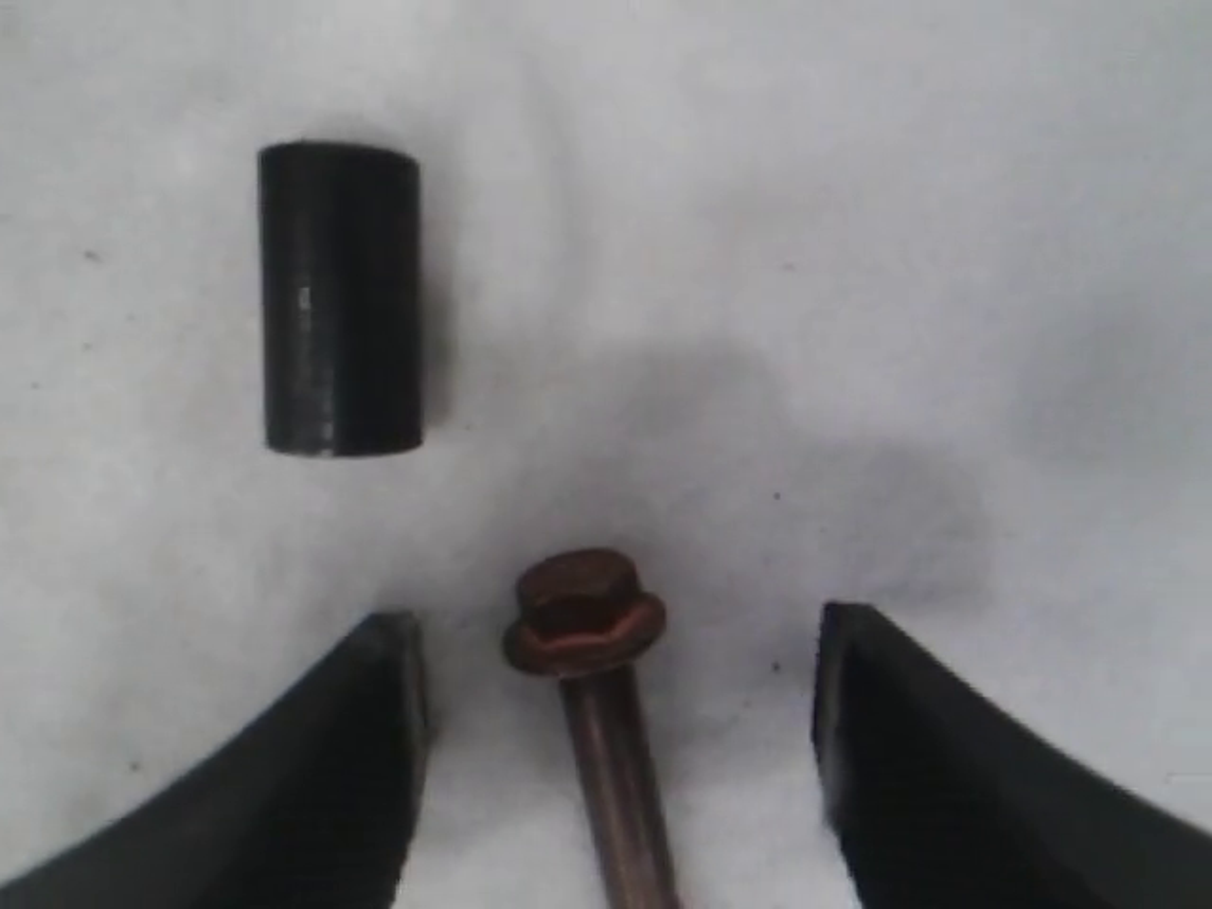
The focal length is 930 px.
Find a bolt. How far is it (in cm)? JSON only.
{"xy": [591, 620], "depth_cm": 11.3}
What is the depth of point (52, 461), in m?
0.117
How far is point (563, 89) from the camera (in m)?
0.118
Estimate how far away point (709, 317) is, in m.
0.124
